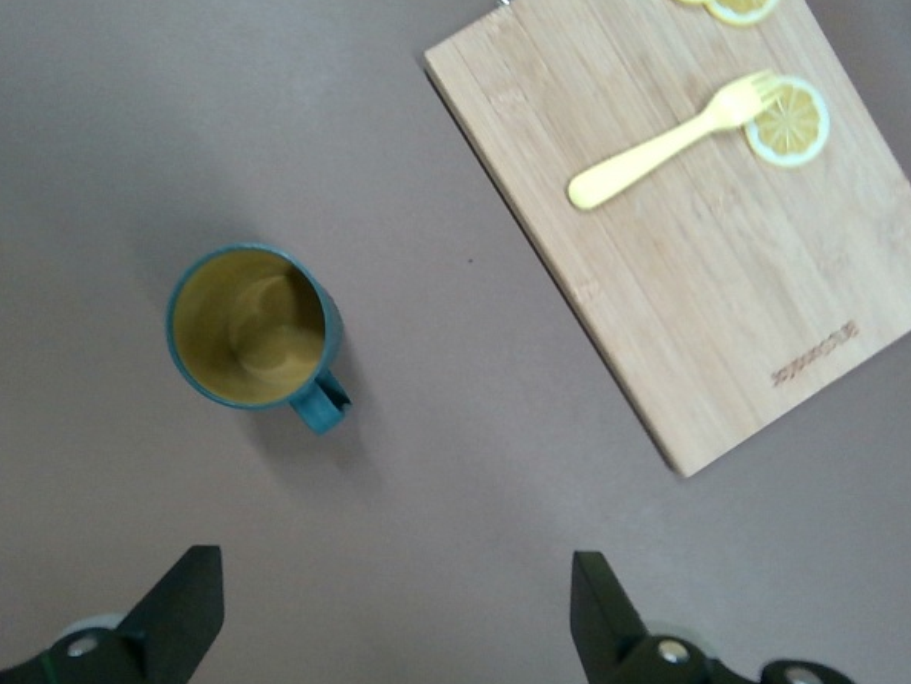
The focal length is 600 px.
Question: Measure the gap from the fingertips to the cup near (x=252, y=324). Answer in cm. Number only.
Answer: 26.2

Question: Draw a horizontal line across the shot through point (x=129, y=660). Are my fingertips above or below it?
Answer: above

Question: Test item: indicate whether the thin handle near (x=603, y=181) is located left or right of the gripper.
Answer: right

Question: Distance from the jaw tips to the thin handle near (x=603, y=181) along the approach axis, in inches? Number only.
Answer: 9.1

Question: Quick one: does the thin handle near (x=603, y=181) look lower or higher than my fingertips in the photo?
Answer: higher

